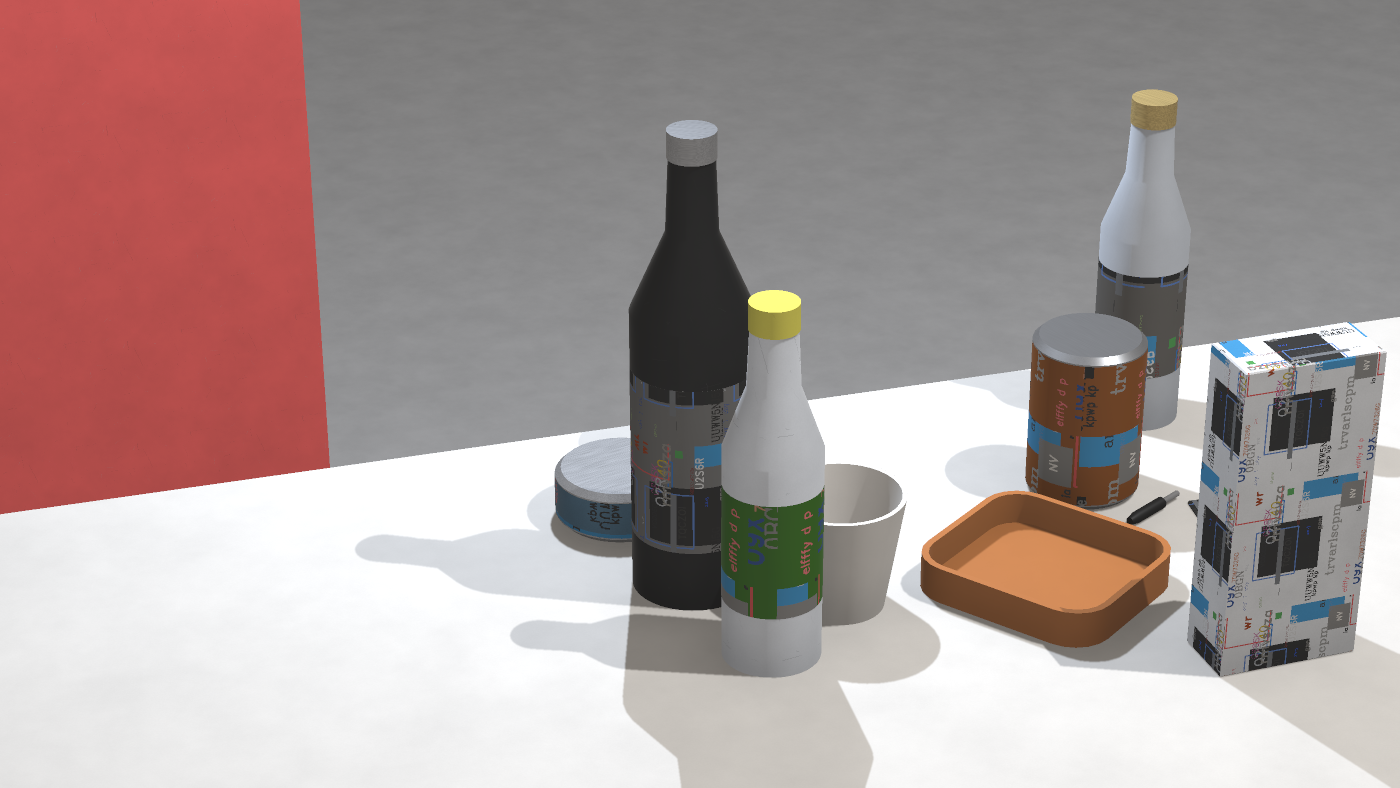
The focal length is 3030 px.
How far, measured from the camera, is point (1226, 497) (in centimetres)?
174.2

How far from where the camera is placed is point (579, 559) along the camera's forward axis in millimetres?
1911

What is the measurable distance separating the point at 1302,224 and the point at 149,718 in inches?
109.00

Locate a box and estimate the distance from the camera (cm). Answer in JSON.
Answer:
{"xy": [1284, 496], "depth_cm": 174.2}

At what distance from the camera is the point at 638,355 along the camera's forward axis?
1.80m

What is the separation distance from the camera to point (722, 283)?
5.824 ft

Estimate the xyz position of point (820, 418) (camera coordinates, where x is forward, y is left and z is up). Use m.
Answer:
(2.083, -0.083, -0.017)

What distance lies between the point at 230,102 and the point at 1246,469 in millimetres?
1667

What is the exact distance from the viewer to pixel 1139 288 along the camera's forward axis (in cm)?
201.7

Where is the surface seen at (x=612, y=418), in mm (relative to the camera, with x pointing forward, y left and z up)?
(3707, 107, -30)

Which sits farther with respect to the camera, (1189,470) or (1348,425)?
(1189,470)

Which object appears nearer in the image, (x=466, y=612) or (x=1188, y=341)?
(x=466, y=612)

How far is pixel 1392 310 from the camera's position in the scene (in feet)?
13.05

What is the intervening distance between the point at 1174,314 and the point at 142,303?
4.897 feet

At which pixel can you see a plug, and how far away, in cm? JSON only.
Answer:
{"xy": [1150, 508], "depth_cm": 195.4}

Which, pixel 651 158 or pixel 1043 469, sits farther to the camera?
pixel 651 158

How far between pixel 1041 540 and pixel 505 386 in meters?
1.92

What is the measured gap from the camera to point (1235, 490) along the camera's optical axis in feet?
5.67

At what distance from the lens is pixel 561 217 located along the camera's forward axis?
4.25m
